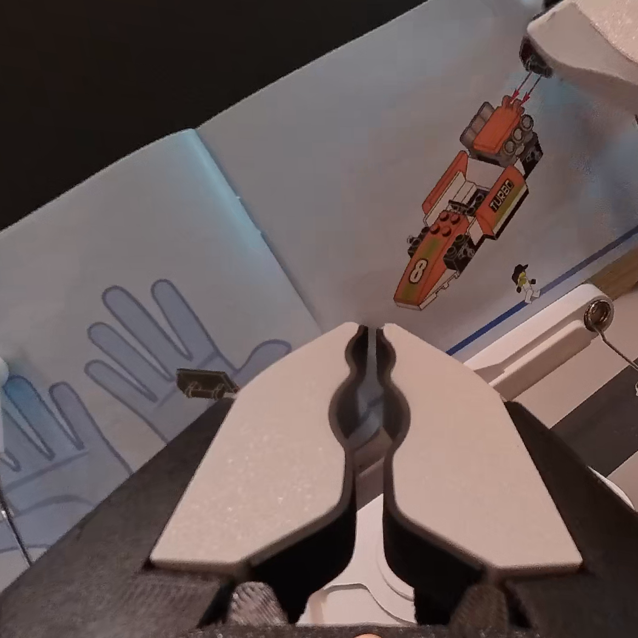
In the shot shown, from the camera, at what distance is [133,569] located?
0.06 meters

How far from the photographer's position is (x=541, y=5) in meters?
0.14

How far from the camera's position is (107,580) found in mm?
61

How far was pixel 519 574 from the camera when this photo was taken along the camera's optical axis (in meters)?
0.06

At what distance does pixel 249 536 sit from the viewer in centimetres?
6.6

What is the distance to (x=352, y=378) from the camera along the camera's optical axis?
3.94 inches

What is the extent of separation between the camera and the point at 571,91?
0.14 m

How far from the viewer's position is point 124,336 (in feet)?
0.42

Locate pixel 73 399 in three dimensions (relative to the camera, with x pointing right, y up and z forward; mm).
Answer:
(-64, -23, 128)

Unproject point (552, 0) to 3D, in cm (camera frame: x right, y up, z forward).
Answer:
(7.3, 9.6, 13.6)

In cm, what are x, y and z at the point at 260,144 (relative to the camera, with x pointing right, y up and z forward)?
(-1.4, 4.6, 12.9)

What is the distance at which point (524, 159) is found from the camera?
144 millimetres
